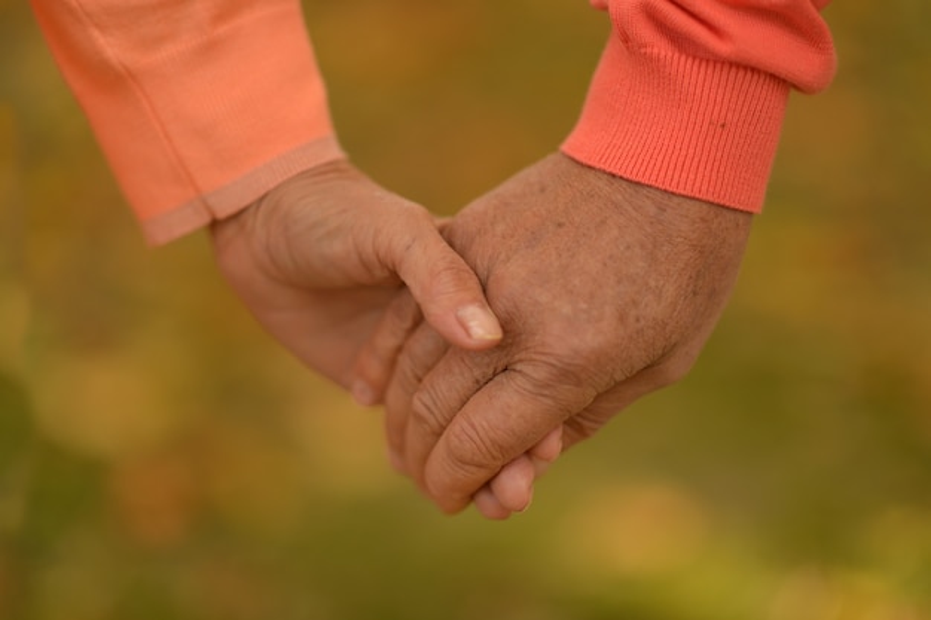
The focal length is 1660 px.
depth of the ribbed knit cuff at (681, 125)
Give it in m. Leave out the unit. 0.662
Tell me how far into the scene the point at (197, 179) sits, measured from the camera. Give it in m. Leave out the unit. 0.753
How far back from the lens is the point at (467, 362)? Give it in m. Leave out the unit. 0.701
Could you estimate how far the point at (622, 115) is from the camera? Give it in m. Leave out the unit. 0.675
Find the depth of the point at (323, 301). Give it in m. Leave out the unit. 0.793
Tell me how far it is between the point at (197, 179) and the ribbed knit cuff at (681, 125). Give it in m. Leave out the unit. 0.228
